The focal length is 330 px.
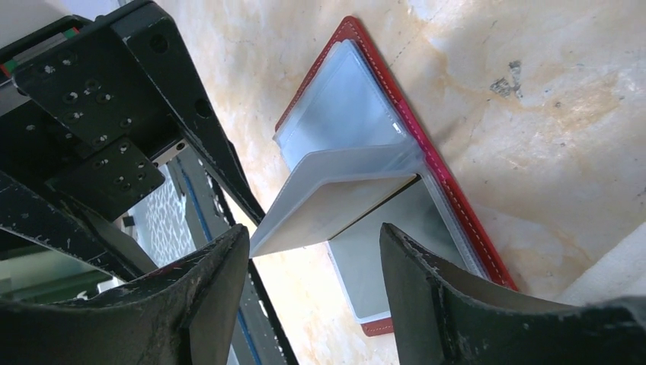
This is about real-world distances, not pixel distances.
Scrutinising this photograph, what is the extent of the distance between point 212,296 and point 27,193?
93 mm

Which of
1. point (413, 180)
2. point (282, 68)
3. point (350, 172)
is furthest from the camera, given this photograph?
point (282, 68)

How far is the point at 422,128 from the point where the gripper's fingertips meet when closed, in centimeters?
6.9

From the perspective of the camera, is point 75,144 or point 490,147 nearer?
point 490,147

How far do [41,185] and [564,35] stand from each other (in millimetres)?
204

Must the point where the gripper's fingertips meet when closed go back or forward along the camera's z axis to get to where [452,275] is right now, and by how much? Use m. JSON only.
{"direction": "back", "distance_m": 0.062}

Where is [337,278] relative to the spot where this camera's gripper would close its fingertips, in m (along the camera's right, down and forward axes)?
(0.014, 0.043, 0.075)

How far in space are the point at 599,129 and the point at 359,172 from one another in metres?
0.08

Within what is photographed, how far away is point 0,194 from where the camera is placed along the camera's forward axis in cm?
12.2

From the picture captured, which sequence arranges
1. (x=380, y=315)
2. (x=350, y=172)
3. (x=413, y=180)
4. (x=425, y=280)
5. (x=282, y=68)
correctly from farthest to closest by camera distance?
(x=282, y=68) > (x=380, y=315) > (x=413, y=180) > (x=350, y=172) > (x=425, y=280)

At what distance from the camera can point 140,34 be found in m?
0.12

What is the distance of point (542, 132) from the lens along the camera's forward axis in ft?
0.38

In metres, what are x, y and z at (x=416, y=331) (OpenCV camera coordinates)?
(0.027, 0.042, 0.093)

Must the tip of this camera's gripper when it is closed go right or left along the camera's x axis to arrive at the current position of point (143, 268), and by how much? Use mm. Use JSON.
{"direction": "left", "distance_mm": 86}

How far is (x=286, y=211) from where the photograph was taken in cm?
13.4

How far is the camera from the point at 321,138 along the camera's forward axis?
199mm

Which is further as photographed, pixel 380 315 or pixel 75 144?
pixel 380 315

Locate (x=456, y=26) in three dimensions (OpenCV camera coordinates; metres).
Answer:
(0.055, -0.065, 0.134)

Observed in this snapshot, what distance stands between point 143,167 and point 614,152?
8.21 inches

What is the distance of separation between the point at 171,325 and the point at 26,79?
11.5 centimetres

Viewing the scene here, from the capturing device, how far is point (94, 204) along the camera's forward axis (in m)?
0.17

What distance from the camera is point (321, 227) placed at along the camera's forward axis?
6.73 inches

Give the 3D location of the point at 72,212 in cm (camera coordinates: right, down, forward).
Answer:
(-10.9, 1.2, 14.2)

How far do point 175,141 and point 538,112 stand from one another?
0.18 meters

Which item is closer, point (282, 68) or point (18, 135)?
point (18, 135)

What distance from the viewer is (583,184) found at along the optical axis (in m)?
0.11

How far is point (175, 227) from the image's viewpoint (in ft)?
1.70
